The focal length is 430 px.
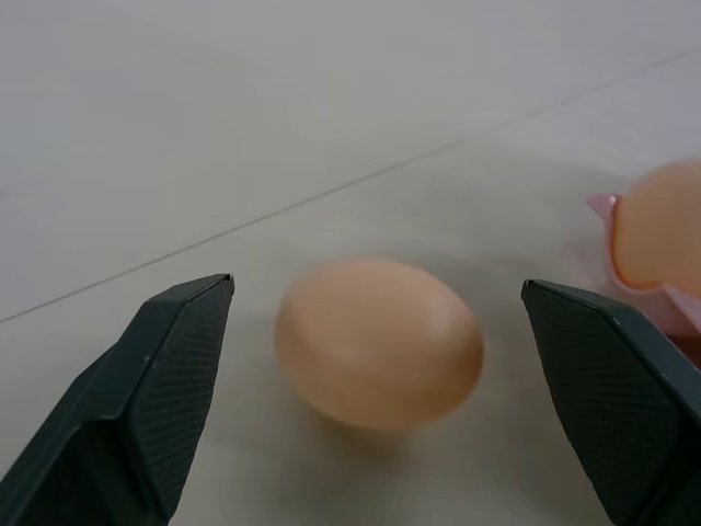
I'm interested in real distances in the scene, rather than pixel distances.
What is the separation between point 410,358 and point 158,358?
0.05m

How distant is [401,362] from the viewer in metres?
0.09

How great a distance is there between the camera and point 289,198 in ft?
0.60

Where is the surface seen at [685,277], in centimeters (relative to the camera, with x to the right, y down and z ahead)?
(9.0, 0.4, 11.5)

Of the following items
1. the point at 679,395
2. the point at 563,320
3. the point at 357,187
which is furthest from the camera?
the point at 357,187

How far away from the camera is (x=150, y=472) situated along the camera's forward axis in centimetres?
6.1

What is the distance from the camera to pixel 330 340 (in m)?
0.10

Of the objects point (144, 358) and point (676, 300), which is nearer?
point (144, 358)

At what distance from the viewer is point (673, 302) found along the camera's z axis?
0.357ft

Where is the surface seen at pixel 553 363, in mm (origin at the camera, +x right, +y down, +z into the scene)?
(41, 20, 87)

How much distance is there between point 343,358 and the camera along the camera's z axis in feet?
0.31

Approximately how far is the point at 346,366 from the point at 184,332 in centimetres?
3.7

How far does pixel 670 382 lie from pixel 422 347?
4.6 centimetres

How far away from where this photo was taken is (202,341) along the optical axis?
0.263ft

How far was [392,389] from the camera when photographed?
3.67 inches

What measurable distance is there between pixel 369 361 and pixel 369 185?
0.11 meters

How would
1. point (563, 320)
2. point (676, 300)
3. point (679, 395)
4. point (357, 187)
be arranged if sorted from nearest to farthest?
1. point (679, 395)
2. point (563, 320)
3. point (676, 300)
4. point (357, 187)

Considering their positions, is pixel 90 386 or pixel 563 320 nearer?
pixel 90 386

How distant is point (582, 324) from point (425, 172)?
5.19 inches

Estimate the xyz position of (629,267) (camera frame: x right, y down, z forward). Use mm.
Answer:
(83, 1, 128)

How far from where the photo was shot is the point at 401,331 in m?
0.10

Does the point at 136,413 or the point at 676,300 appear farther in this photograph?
the point at 676,300
